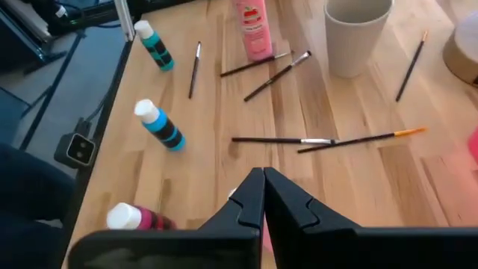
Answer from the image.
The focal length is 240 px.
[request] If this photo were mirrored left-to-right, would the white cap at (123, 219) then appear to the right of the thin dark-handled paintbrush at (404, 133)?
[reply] Yes
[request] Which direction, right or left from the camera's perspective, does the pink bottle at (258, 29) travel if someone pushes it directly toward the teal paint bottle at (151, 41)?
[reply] Left
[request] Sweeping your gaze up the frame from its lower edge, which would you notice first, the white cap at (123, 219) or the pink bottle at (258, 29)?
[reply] The white cap
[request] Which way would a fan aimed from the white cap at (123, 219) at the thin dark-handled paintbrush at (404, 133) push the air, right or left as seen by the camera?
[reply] Right
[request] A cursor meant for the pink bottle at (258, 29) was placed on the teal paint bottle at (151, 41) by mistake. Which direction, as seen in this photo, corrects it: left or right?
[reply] Right
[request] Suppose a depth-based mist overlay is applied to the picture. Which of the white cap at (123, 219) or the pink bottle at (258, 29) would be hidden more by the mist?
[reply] The pink bottle
